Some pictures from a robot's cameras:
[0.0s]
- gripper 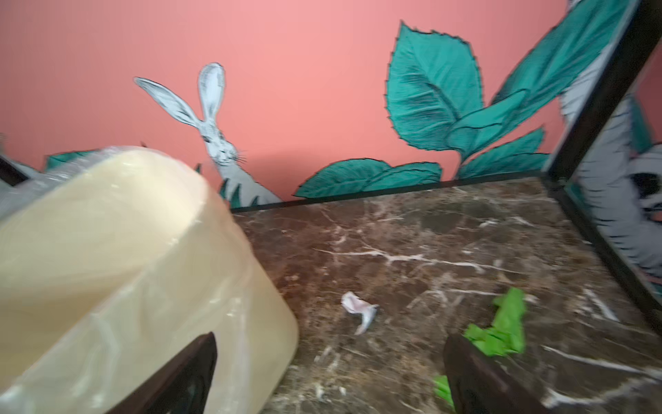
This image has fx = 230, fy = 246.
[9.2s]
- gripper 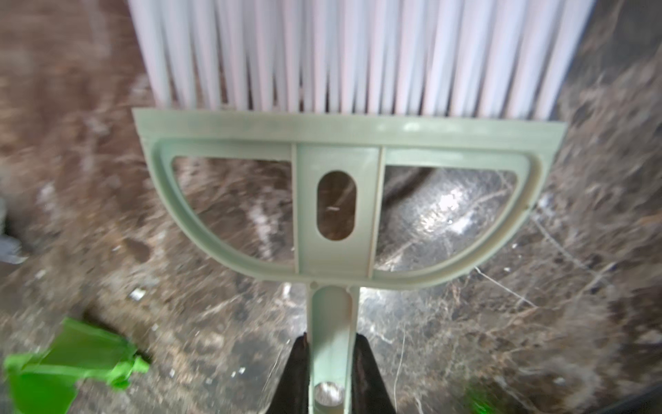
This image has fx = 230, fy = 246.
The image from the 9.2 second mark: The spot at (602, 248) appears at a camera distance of 0.100 metres.
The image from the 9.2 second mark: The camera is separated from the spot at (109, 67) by 0.104 metres.
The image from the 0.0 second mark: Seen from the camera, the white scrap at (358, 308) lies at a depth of 0.346 metres.
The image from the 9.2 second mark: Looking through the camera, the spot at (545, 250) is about 0.104 metres away.
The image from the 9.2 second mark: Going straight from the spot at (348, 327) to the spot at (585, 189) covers 0.109 metres.
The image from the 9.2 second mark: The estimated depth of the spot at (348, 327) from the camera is 0.083 metres.
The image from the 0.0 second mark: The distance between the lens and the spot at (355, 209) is 0.485 metres.
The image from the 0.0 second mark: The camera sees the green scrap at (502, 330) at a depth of 0.279 metres.
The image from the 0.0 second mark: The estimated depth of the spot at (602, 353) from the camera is 0.261 metres.
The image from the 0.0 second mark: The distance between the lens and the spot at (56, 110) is 0.459 metres.
